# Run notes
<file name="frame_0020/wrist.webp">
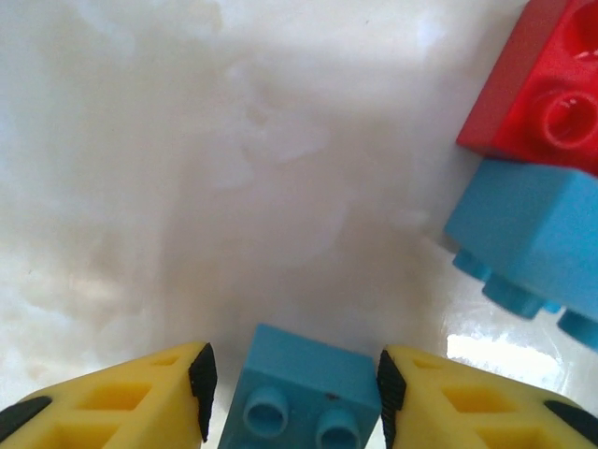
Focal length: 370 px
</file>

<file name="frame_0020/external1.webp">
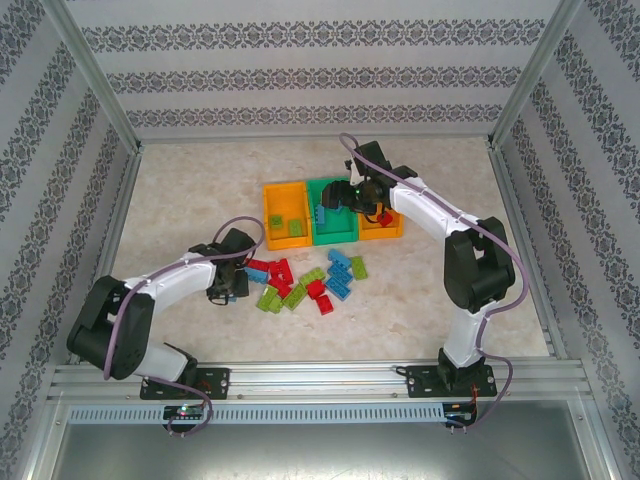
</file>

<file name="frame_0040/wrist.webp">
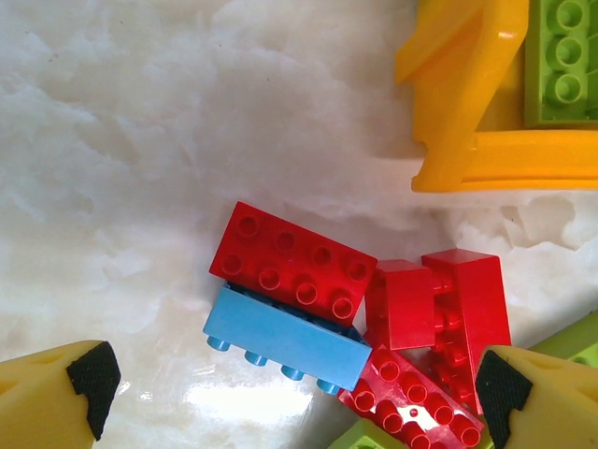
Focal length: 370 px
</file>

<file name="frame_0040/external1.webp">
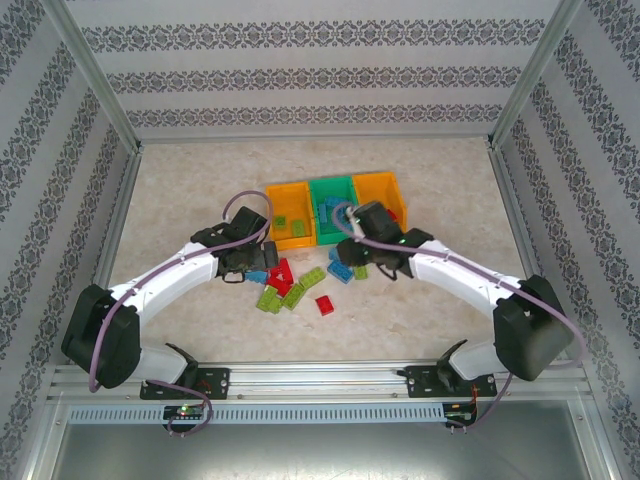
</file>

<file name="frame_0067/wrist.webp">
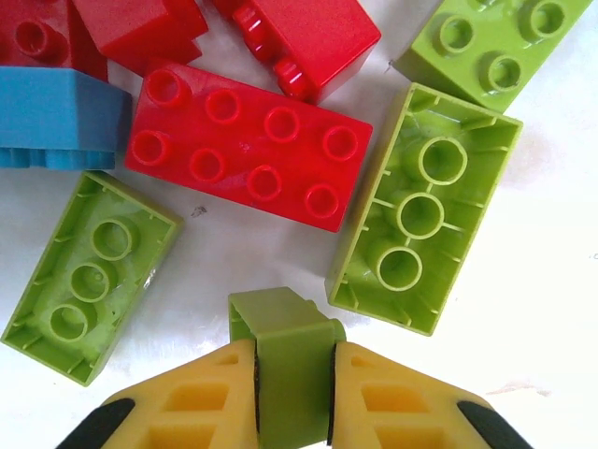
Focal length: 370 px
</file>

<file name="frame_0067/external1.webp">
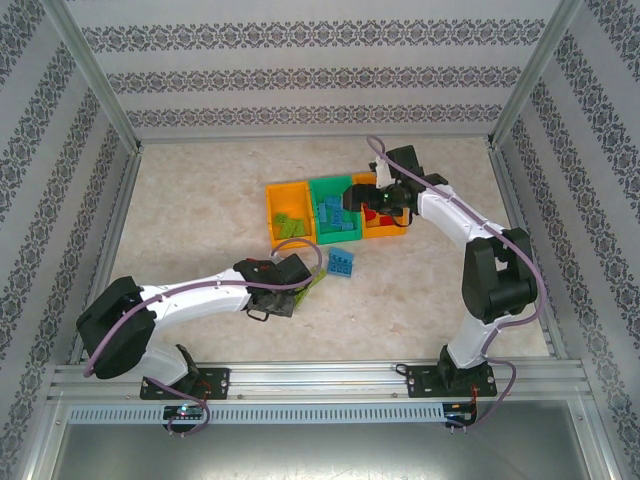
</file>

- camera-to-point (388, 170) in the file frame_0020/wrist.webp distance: 9 cm.
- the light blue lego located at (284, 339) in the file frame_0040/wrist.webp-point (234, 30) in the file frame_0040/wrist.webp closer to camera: The light blue lego located at (284, 339) in the file frame_0040/wrist.webp.
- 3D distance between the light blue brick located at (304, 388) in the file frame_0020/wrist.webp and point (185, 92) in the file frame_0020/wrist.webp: 7 cm.
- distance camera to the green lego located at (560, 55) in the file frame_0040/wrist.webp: 17 cm.
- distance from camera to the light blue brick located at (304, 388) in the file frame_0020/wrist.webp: 8 cm.
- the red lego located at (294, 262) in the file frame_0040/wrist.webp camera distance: 15 cm.
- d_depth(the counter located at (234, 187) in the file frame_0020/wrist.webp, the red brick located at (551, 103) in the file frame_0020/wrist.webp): 3 cm.
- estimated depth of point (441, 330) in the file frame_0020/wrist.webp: 9 cm.
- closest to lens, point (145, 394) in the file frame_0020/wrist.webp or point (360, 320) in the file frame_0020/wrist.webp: Point (145, 394) in the file frame_0020/wrist.webp.
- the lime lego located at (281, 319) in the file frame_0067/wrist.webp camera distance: 9 cm.
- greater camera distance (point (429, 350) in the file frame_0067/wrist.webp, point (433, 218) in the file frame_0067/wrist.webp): Point (429, 350) in the file frame_0067/wrist.webp.
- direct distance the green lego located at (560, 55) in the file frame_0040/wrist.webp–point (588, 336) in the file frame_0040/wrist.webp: 13 cm.
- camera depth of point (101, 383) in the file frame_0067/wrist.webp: 13 cm.
